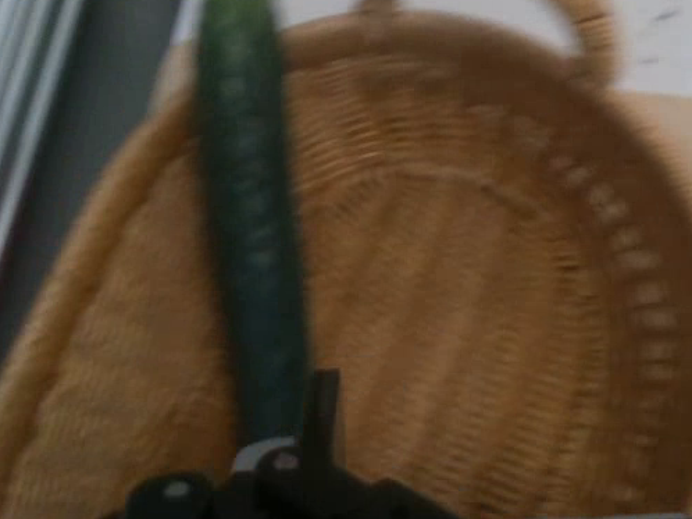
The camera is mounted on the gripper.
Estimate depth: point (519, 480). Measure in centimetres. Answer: 34.4 centimetres
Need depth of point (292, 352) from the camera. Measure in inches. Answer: 13.2 inches
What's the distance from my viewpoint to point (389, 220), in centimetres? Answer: 38.5 centimetres
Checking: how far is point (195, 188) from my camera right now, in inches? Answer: 14.9 inches
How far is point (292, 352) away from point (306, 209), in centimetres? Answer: 8.1 centimetres
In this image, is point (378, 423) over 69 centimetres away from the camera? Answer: no
